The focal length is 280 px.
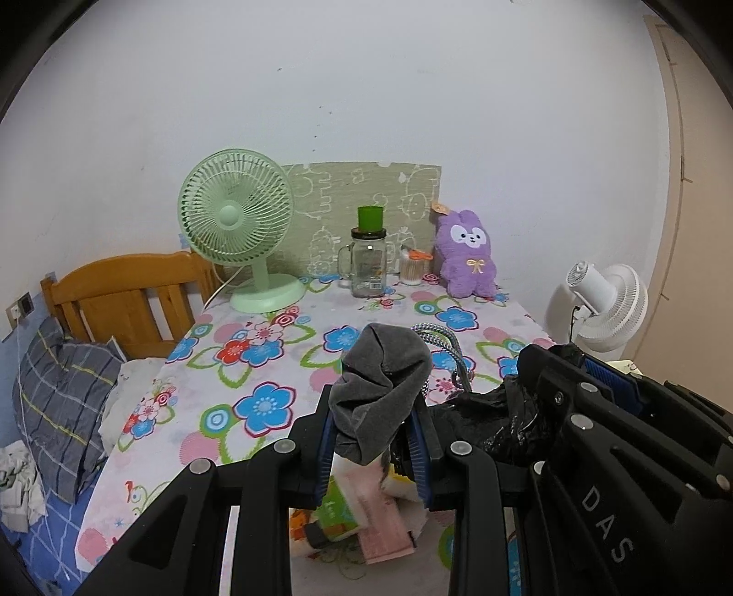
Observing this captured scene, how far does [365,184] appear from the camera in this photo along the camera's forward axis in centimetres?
60.4

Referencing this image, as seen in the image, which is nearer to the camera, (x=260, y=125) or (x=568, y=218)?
(x=260, y=125)

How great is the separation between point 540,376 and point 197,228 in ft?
1.679

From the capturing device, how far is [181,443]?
263mm

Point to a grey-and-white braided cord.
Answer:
(442, 339)

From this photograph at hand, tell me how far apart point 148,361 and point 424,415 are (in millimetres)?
683

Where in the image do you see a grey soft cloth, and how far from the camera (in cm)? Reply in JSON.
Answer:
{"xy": [385, 367], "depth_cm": 10.1}

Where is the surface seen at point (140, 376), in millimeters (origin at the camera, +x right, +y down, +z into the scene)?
(-516, 125, 473)

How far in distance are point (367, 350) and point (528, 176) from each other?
77.0cm

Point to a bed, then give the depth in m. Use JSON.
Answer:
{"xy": [128, 298], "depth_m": 0.633}

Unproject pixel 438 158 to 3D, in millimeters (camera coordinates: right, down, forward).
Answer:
(165, -387, 580)

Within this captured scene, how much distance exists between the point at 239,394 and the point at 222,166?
35.4 cm

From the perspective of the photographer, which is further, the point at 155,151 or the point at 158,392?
the point at 155,151

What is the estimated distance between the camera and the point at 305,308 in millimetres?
555

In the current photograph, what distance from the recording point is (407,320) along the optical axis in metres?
0.515

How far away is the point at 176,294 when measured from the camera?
2.137 feet

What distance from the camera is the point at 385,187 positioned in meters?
0.612

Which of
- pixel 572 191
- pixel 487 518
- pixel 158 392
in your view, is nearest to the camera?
pixel 487 518

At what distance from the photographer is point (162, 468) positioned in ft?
0.743

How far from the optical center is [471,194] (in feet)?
2.062
